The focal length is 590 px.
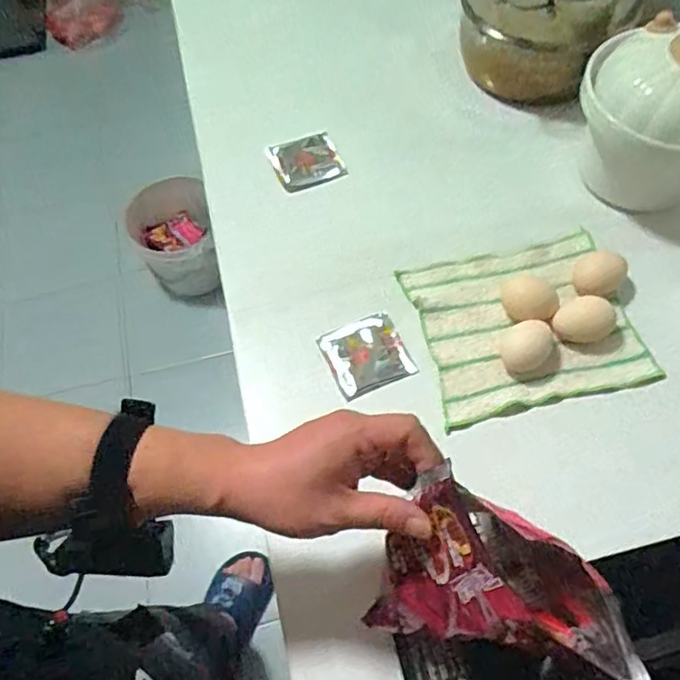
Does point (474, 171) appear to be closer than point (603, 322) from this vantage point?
No

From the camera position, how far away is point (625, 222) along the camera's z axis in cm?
64.0

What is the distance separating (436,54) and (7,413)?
0.738m

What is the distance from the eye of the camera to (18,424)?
13.31 inches

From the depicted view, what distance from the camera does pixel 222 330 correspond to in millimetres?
1604

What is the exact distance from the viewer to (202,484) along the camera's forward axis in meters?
0.353

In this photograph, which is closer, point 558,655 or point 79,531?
point 79,531

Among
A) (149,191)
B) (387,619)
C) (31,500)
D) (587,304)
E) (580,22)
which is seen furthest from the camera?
(149,191)

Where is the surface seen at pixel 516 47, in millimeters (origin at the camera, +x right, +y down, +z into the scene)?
(215, -356, 715)

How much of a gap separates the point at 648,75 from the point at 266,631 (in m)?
1.144

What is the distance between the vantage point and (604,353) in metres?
0.570

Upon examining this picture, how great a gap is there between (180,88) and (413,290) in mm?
379

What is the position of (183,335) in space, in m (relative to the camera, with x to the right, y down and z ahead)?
(-0.426, -0.012, 1.600)

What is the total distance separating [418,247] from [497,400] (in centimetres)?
18.5

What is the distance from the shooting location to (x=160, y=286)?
4.950 ft

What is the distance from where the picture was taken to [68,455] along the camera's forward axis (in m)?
0.342

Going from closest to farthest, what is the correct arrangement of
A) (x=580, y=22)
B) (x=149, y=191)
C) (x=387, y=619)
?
1. (x=387, y=619)
2. (x=580, y=22)
3. (x=149, y=191)

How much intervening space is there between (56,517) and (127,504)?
0.126 feet

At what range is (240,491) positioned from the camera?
354 millimetres

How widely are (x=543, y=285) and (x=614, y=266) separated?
0.224 feet

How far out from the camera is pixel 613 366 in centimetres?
56.6

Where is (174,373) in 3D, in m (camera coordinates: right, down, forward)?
(-0.450, 0.091, 1.601)

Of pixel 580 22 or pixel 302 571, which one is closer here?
pixel 302 571
